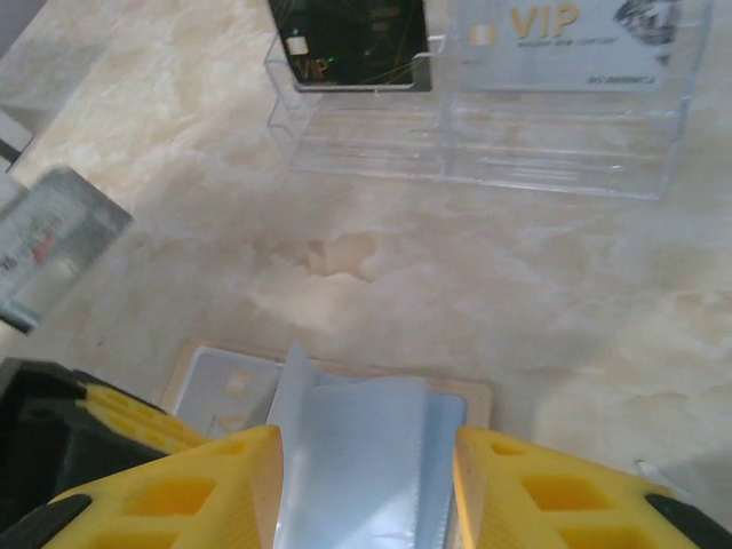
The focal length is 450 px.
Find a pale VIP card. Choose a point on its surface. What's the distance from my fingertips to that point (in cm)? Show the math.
Where the fingertips would meet: pixel (369, 449), depth ≈ 9.3 cm
Pale VIP card: pixel (519, 45), depth ≈ 19.6 cm
Forward = object depth − fingertip depth = 19.6 − 9.3 = 10.3 cm
Right of the fingertips ≈ 6.7 cm
Down from the fingertips ≈ -13.8 cm
Total distance = √(forward² + right² + down²) = √(10.3² + 6.7² + (-13.8)²) = 18.5 cm
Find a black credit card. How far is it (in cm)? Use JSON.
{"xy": [344, 45], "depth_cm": 23.0}
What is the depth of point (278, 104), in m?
0.306
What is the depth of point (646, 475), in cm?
15.3
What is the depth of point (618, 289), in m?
0.182
